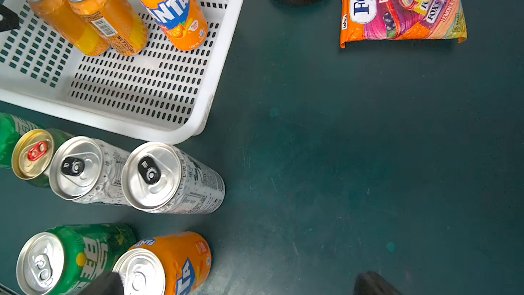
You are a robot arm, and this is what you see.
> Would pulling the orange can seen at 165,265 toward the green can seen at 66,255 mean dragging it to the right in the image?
No
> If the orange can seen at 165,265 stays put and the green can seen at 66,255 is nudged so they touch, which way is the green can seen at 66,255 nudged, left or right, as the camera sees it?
Right
